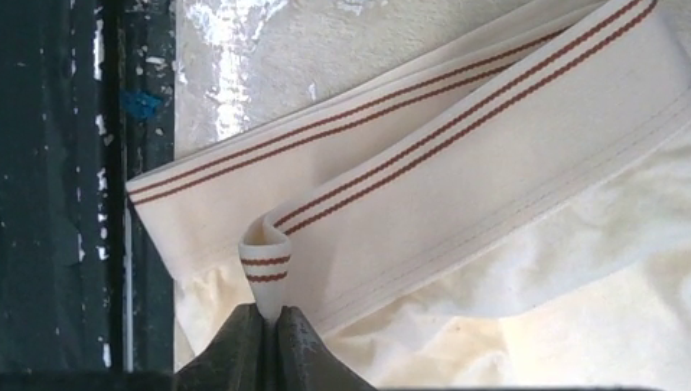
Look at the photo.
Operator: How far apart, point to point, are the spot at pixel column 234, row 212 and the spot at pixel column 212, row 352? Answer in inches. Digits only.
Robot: 3.9
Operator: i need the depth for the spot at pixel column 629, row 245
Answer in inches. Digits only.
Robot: 7.0
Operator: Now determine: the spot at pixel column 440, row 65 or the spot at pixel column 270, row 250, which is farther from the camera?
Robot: spot at pixel column 440, row 65
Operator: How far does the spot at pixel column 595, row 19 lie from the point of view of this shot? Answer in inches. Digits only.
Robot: 6.0
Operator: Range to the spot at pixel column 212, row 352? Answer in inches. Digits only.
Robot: 3.9
